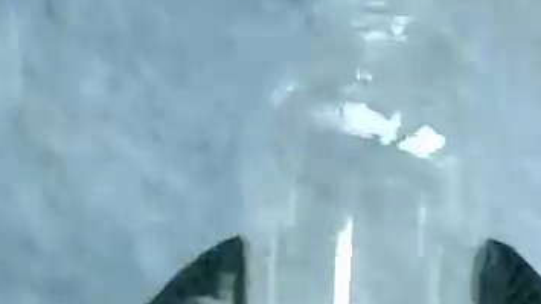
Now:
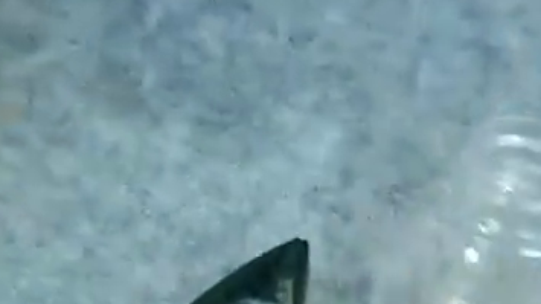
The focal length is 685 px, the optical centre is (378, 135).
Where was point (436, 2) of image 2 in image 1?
out of view
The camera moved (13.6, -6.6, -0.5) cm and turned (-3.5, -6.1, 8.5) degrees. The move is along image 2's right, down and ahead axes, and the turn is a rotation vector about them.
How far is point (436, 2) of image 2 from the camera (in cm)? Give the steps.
Match in image 1: out of view, so can't triangulate
Depth ~ 11.5 cm
